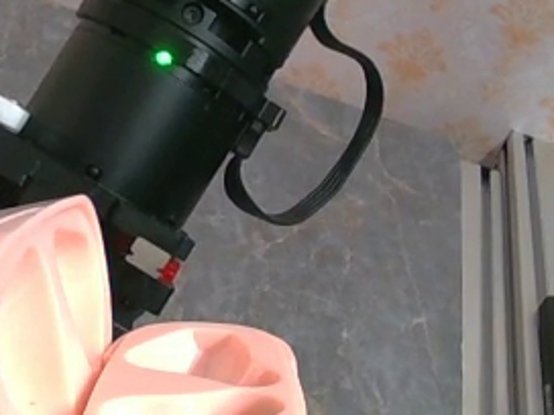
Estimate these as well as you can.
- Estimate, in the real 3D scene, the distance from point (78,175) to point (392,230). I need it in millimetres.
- roughly 407 mm
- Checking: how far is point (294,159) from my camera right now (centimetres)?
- roughly 59.9 cm
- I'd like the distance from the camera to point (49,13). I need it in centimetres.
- roughly 65.5 cm
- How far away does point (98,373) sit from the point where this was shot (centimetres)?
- roughly 8.1 cm
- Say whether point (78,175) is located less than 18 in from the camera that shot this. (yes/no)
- yes
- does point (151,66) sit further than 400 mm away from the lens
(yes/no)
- no
